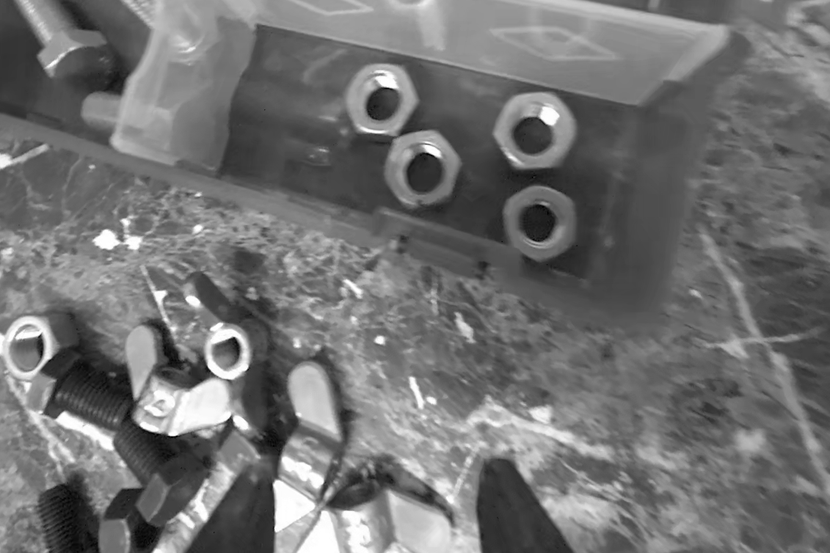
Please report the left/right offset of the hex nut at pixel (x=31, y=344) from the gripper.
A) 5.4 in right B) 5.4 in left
B
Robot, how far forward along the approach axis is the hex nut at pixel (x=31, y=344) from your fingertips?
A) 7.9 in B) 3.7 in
B
